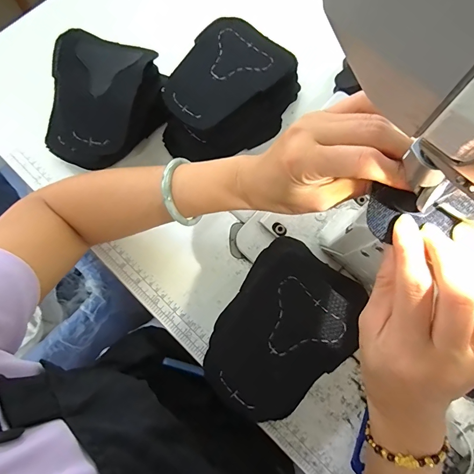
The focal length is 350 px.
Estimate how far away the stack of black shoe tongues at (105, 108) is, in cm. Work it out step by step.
Endpoints: (86, 31), (86, 169)
Real size ≈ 15.9 cm
Apparent size = 169 - 31 = 138 px
Depth = focal length × real size / apparent size = 350 × 15.9 / 138 = 40.3 cm
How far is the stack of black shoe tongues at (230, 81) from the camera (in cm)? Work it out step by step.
Endpoints: (230, 17), (230, 156)
Real size ≈ 16.4 cm
Apparent size = 156 - 17 = 139 px
Depth = focal length × real size / apparent size = 350 × 16.4 / 139 = 41.3 cm
